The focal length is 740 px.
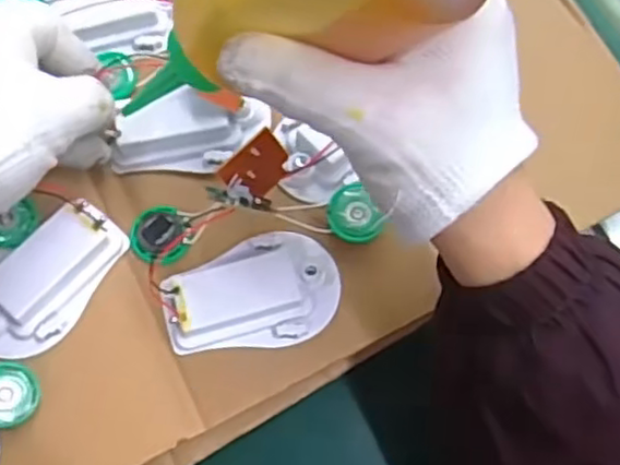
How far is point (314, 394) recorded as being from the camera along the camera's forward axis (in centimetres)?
35.9

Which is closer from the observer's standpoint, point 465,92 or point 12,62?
point 465,92

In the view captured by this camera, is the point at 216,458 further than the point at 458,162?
Yes

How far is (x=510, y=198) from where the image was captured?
0.820 feet

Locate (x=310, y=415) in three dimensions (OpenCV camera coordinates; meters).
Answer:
(0.000, 0.088, 0.356)

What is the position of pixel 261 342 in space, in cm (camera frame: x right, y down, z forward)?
(-2.2, 5.0, 33.3)

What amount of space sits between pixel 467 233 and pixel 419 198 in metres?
0.025

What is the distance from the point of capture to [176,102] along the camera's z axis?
35.1 centimetres

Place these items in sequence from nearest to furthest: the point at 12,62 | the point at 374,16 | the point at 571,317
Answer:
the point at 374,16, the point at 571,317, the point at 12,62

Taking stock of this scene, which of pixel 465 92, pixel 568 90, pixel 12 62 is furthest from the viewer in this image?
pixel 568 90

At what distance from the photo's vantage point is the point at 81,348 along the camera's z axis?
331 millimetres

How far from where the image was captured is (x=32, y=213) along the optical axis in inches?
13.81

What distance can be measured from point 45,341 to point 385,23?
0.717 ft

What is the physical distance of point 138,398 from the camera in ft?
1.061

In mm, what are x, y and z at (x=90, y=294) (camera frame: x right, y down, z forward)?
(-101, 28, 337)

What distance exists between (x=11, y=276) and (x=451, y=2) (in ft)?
0.759

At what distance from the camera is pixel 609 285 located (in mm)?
259

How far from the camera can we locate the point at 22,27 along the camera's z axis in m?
0.287

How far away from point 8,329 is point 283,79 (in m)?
0.187

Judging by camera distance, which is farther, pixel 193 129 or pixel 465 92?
pixel 193 129

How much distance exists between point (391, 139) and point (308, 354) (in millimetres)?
141

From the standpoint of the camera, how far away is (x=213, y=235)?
0.349 m

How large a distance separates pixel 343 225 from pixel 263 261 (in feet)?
0.138
